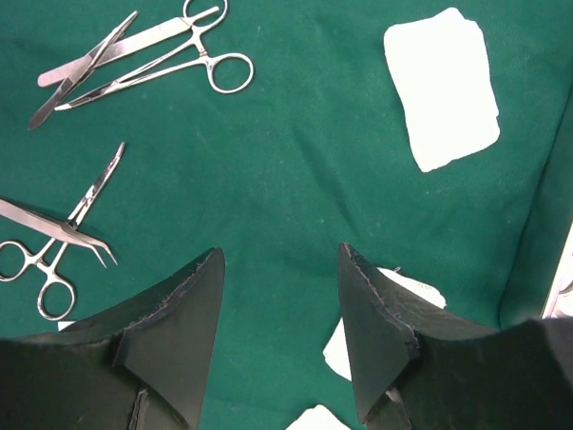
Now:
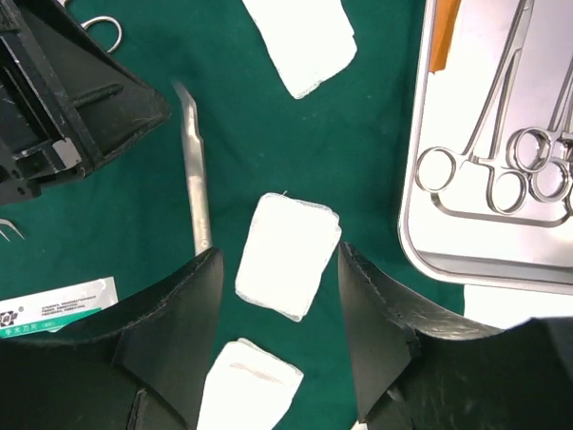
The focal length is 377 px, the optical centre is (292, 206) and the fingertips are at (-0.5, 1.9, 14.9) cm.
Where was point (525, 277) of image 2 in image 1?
out of view
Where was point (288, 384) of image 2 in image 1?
out of view
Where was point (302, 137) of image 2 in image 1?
[423, 213]
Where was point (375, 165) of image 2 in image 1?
[495, 254]
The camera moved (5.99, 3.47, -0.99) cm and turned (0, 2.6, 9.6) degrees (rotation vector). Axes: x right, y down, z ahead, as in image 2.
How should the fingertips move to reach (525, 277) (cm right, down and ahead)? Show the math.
Match in image 1: out of view, so can't triangulate
Depth by eye ≈ 23.0 cm
Right of the camera ≈ 14.4 cm
Down from the camera ≈ 4.4 cm
Offset = (right, down, depth) - fingertips = (14.4, 4.4, 23.0) - (-0.5, 1.9, 14.9) = (14.9, 2.5, 8.1) cm
Is that point where the fingertips would close? no
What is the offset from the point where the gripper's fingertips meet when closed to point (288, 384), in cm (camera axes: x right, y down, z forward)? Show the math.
Match in image 1: out of view, so can't triangulate
Depth by eye ≈ 23.8 cm
Right of the camera ≈ -0.3 cm
Down from the camera ≈ 11.4 cm
Offset = (right, down, depth) - fingertips = (-0.3, 11.4, 23.8) - (-0.5, 1.9, 14.9) = (0.2, 9.5, 8.9) cm
Is that point where the fingertips would close? no
